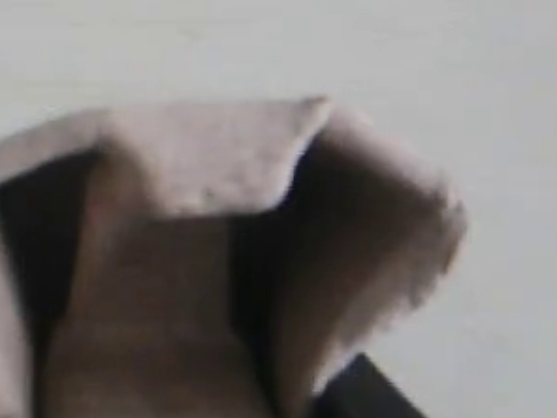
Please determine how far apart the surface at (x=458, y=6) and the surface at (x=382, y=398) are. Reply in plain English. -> Just about 26.6 centimetres.
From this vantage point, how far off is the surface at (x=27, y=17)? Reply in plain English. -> 32.0 centimetres, roughly.
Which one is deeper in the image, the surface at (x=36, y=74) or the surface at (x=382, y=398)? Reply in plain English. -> The surface at (x=36, y=74) sits farther back.
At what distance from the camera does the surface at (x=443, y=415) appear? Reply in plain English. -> Roughly 31.7 centimetres from the viewpoint.
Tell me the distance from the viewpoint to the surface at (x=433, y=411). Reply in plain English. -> Depth: 31.6 centimetres.
